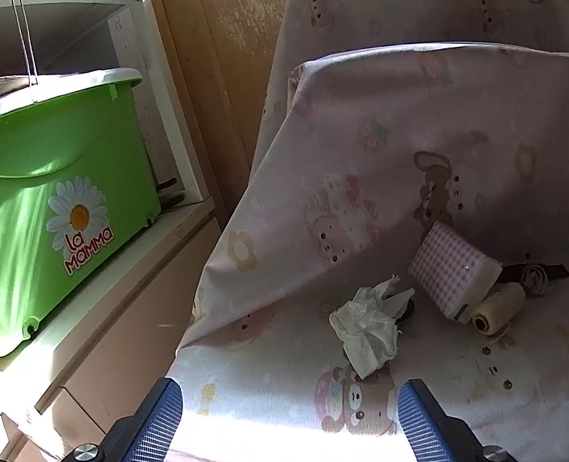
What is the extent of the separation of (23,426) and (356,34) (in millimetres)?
597

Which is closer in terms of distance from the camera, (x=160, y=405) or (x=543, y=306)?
(x=160, y=405)

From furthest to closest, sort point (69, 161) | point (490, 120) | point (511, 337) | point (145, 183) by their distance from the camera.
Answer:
point (145, 183) > point (69, 161) > point (490, 120) > point (511, 337)

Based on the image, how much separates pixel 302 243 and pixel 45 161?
1.079ft

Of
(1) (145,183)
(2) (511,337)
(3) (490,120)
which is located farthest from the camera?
(1) (145,183)

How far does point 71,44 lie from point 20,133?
37.2 centimetres

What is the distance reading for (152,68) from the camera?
0.525m

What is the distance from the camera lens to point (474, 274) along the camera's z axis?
8.20 inches

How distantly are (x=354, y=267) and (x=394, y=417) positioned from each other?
13.7cm

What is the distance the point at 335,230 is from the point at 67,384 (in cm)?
32.4

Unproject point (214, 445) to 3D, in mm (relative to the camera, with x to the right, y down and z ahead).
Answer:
(-45, 131, 181)

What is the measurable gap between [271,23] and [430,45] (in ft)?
1.595

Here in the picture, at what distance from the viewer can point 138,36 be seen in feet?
1.661

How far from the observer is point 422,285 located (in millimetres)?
257

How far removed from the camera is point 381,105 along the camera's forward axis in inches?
10.41

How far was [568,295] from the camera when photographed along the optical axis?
0.215 metres

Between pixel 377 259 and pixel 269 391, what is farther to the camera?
pixel 377 259

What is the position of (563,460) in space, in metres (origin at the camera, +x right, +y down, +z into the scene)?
(0.148, 0.111, 0.105)

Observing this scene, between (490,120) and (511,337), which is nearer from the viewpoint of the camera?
(511,337)

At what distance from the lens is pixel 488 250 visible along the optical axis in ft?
0.903

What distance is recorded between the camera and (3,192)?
0.945 feet

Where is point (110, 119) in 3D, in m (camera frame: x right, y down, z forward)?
(-0.260, -0.179, 0.462)

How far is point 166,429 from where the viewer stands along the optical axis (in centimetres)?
8.8
